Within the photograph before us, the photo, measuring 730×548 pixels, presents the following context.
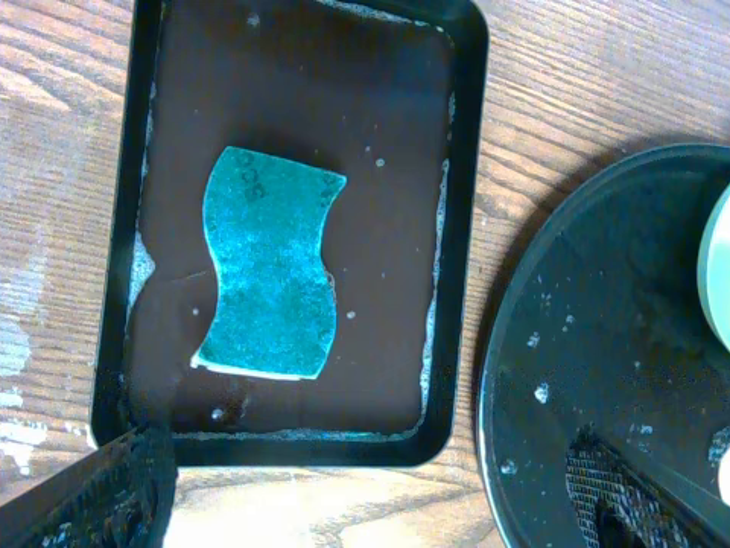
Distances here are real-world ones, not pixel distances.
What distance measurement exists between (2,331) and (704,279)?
0.434m

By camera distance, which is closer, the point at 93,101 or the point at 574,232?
the point at 93,101

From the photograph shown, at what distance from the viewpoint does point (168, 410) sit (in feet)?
0.897

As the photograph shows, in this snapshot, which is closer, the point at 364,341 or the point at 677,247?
the point at 364,341

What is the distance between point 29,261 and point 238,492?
0.562 ft

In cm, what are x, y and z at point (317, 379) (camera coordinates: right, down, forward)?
(-2.8, 6.3, 29.4)

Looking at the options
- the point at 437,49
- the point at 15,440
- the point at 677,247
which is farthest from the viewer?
the point at 677,247

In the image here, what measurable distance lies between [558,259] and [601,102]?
0.399 feet

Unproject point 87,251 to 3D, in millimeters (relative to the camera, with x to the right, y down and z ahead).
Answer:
(-151, -12, 269)

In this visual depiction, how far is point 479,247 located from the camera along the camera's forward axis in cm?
32.8

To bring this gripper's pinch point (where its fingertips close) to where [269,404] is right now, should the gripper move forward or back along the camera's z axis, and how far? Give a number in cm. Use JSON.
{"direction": "forward", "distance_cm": 19.2}

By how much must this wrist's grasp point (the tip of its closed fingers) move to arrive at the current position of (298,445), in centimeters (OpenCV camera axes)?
(-3.9, 6.5, 19.0)

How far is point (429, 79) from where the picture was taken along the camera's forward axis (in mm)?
311

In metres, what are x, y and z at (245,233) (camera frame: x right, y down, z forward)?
(-0.067, -0.023, 0.281)

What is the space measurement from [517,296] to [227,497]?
0.216m

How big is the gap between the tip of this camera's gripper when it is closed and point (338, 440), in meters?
0.210

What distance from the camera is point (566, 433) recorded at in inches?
13.20

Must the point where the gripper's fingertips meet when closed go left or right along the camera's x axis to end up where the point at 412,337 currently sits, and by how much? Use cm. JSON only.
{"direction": "right", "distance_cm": 2.9}

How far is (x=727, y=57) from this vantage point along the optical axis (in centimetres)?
37.9

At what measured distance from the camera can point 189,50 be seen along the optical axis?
0.901 ft

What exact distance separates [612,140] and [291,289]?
0.834 ft

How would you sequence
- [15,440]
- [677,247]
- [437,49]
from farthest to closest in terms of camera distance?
[677,247], [437,49], [15,440]

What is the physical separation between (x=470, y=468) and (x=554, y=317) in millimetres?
115

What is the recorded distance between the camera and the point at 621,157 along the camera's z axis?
0.355m

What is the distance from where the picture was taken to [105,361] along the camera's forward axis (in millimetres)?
250

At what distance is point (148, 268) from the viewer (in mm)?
270

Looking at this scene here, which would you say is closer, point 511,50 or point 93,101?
point 93,101
